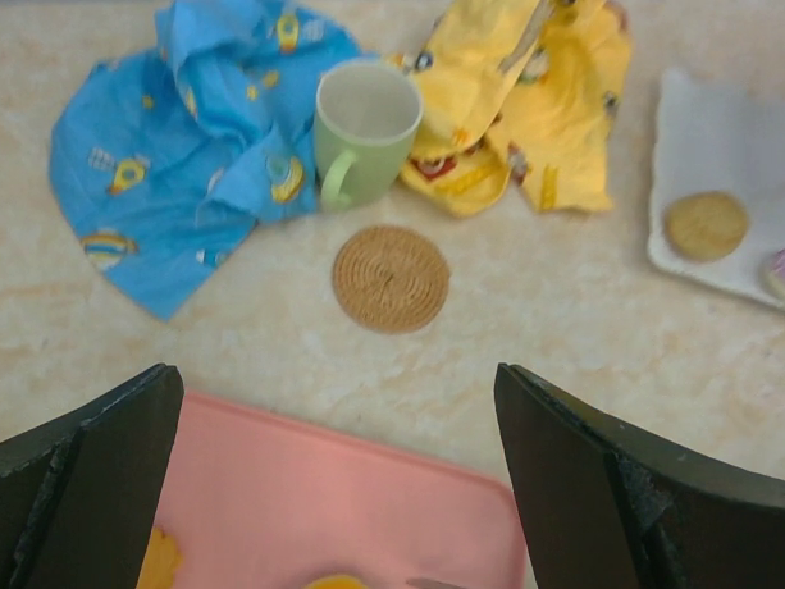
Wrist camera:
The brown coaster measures 10 centimetres across.
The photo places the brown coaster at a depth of 47 centimetres.
